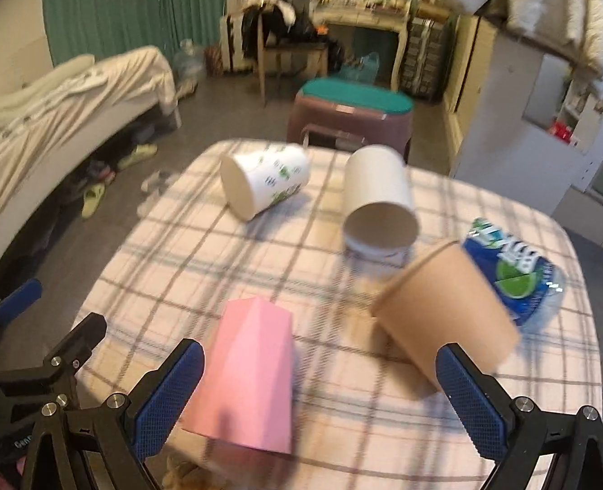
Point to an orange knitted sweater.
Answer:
Not in frame
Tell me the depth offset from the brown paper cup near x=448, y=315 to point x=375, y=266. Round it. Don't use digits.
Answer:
Eleven centimetres
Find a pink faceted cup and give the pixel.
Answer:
x=249, y=379
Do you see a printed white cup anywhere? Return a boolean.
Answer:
True
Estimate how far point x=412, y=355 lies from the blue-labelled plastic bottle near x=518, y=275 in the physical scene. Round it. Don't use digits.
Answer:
Eleven centimetres
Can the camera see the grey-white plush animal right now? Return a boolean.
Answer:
False
